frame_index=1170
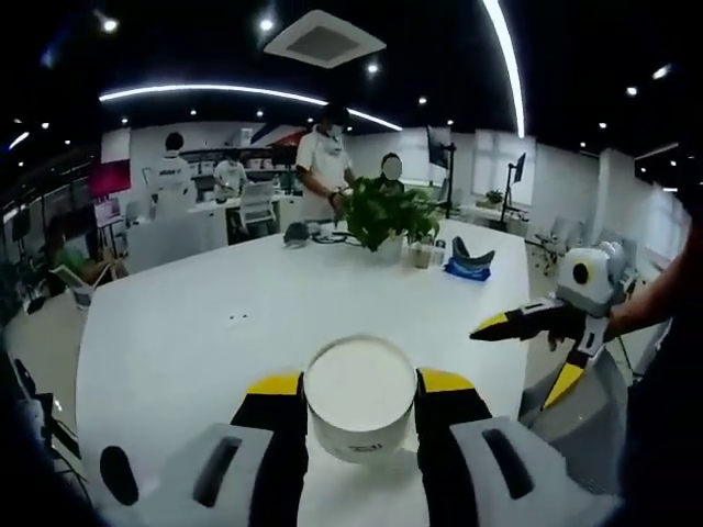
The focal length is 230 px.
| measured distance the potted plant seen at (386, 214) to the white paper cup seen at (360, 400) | 72.1 cm |
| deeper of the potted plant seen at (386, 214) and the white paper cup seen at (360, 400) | the potted plant |
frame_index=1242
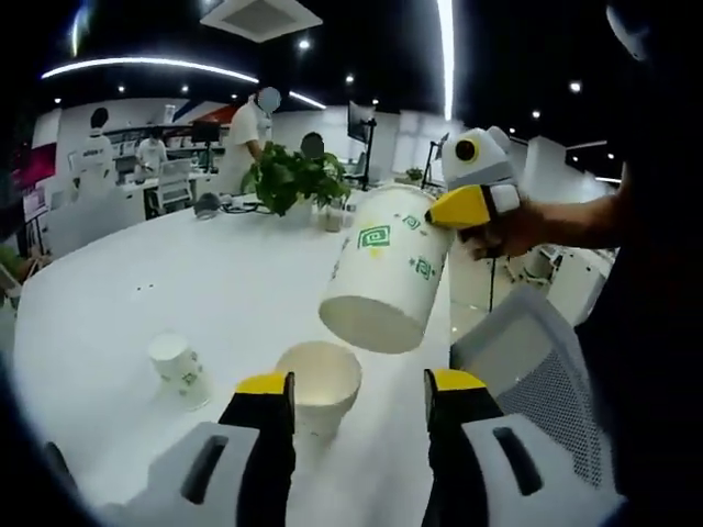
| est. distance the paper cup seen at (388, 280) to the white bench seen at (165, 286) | 51.8 cm |
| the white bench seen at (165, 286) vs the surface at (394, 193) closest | the surface at (394, 193) |
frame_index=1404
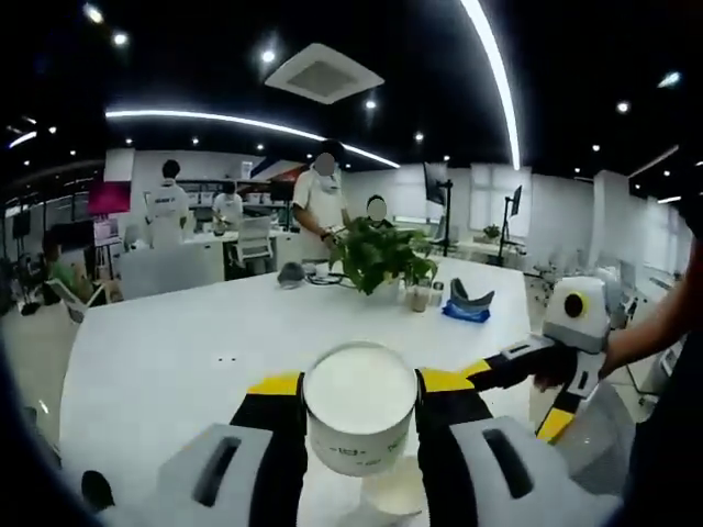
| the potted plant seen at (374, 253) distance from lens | 75.2 cm |
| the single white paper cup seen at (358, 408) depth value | 8.2 cm |
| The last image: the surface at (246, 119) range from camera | 290.2 cm |
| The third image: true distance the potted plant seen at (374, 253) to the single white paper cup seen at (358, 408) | 67.9 cm |
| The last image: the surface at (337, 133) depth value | 441.2 cm |
